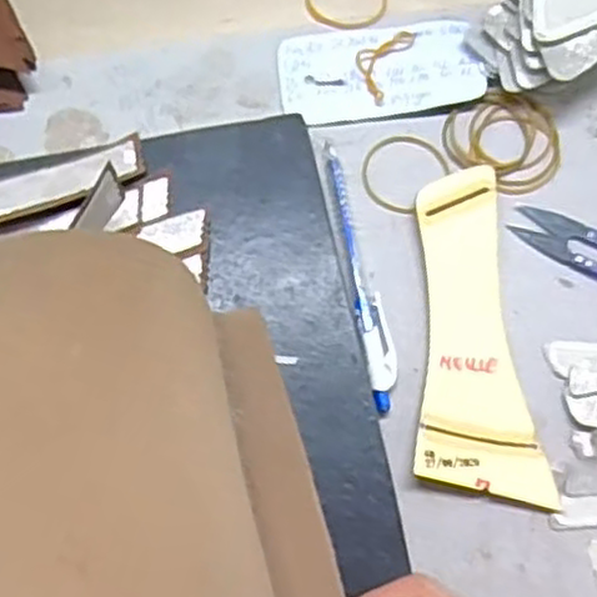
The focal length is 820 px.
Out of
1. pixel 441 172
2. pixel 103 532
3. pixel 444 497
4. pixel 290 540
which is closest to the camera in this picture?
pixel 103 532

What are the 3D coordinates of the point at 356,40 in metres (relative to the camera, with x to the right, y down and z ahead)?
(0.031, -0.136, 0.436)

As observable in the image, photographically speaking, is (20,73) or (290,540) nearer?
(290,540)

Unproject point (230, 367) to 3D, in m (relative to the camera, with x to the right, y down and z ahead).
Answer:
(-0.029, 0.029, 0.344)

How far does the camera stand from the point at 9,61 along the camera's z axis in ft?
1.408

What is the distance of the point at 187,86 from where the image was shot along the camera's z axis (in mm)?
432

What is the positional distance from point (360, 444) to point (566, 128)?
197 mm

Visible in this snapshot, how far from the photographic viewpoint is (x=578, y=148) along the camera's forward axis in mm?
416

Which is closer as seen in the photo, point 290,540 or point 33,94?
point 290,540

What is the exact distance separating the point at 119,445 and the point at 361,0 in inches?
12.16

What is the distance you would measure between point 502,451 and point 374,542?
7.5 cm

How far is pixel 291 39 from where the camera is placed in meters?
0.437

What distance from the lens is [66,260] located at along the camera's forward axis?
0.787 feet

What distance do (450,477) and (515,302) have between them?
0.298 feet

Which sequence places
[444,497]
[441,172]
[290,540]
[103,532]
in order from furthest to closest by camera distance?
[441,172], [444,497], [290,540], [103,532]

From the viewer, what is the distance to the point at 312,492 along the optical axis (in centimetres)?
33.8

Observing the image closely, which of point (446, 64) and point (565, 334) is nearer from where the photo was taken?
point (565, 334)

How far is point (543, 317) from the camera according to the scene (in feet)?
1.278

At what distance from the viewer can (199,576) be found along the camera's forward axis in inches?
9.03

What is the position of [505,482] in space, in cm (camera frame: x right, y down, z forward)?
(9.1, 8.1, 36.1)

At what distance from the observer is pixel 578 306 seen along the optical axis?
15.38 inches

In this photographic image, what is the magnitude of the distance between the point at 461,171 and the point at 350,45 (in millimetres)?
93

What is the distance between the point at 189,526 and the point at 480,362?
0.626 feet
